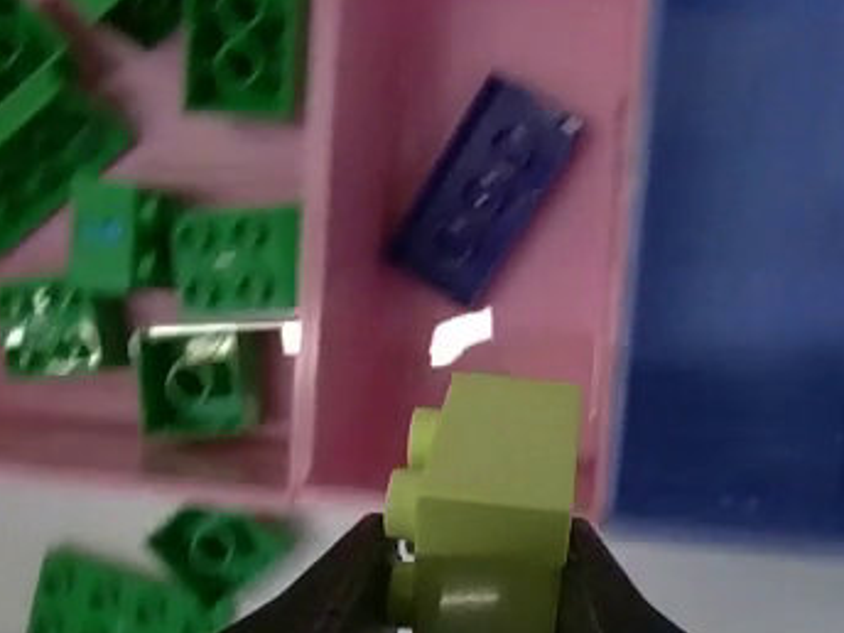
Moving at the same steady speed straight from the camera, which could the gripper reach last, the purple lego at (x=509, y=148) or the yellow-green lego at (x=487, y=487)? the purple lego
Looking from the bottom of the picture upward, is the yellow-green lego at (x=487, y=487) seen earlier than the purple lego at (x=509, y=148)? yes
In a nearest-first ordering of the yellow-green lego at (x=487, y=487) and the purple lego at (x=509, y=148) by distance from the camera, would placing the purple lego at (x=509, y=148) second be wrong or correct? correct
